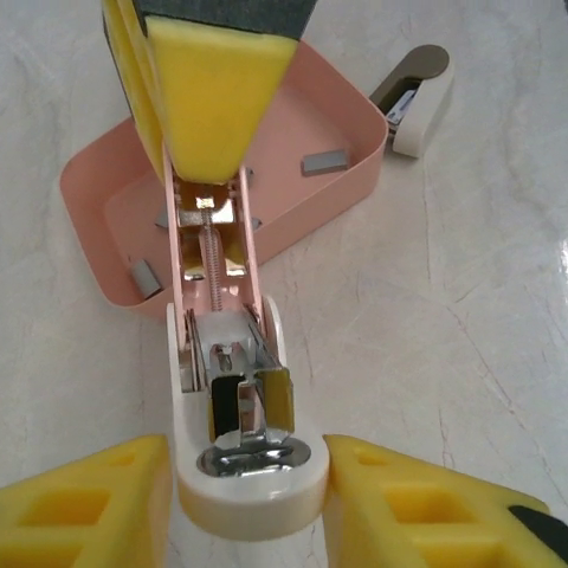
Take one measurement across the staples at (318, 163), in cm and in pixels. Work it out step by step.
Real size ≈ 3.0 cm
Edges: (301, 167), (349, 158)
Apparent size = √((349 − 301)² + (167 − 158)²) = 49 px
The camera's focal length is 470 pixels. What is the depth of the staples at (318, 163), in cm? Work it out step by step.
Distance = focal length × real size / apparent size = 470 × 3.0 / 49 = 28.8 cm
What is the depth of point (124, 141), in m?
0.315
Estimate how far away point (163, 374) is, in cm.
27.3
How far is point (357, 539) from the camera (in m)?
0.067
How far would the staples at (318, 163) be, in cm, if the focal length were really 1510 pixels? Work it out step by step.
Distance = focal length × real size / apparent size = 1510 × 3.0 / 49 = 92.4 cm
